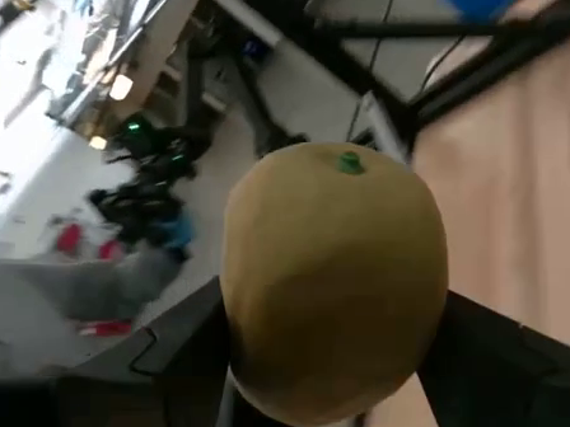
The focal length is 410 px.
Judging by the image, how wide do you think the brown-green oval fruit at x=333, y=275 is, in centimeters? 4.5 centimeters
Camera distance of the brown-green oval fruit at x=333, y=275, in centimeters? 7.7 centimeters
